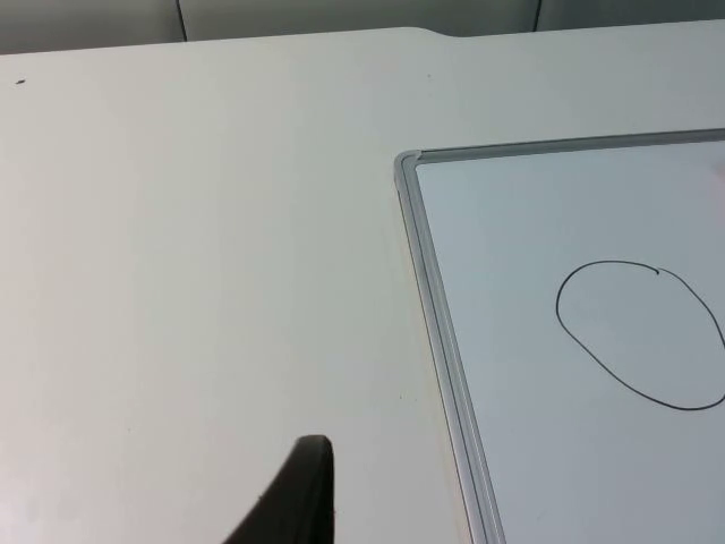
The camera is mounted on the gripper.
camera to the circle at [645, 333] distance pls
46.6 centimetres

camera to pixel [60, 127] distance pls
63.4 centimetres

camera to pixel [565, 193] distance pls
56.3 centimetres

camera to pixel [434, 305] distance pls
48.6 centimetres

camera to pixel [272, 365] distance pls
45.7 centimetres

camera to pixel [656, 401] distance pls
43.3 centimetres

